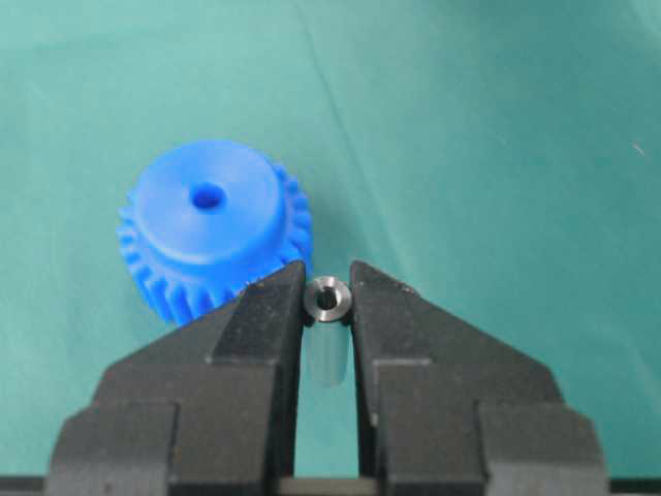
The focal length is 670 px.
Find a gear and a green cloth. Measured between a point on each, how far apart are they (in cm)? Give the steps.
Gear: pixel (217, 216), depth ≈ 26.3 cm
Green cloth: pixel (471, 144), depth ≈ 34.0 cm
Gap in the image plane ≈ 12.3 cm
Depth gap = 34.0 - 26.3 = 7.7 cm
Straight-line distance = √(gap in the image plane² + depth gap²) = √(12.3² + 7.7²) = 14.5 cm
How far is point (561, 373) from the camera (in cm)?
27.3
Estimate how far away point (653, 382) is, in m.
0.270
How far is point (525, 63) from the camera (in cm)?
37.0
